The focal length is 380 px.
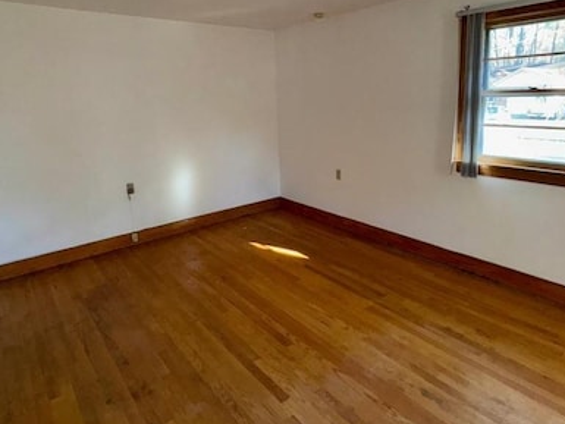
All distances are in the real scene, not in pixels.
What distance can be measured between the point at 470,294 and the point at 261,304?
1.52 metres

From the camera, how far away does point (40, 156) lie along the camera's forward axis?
131 inches

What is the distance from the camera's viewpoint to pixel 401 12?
9.89 feet

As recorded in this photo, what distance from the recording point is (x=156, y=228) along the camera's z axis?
4090 mm

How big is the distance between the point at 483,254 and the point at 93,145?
11.5ft

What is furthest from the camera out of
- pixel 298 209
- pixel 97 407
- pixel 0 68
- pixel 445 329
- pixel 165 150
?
pixel 298 209

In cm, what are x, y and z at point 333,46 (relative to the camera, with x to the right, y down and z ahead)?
(53, -172, 368)

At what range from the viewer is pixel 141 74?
3593mm

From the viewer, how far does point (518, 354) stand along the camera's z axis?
2210mm

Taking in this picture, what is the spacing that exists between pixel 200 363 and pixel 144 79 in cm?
265

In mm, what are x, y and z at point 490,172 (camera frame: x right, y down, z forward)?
(1596, -313, 2789)

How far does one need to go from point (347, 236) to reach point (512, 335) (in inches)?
72.4

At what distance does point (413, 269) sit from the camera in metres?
3.23

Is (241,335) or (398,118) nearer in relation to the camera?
(241,335)

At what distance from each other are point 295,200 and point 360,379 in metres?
2.86

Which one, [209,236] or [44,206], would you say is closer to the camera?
[44,206]

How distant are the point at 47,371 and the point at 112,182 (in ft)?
6.04

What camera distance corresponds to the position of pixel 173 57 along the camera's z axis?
3732 millimetres

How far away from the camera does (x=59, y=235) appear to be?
11.8 feet

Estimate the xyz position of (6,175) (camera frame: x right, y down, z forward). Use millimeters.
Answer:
(-2236, -330, 3229)

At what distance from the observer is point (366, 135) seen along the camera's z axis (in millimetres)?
3640

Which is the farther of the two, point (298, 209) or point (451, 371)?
point (298, 209)

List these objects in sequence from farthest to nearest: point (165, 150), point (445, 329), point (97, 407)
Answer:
point (165, 150) → point (445, 329) → point (97, 407)
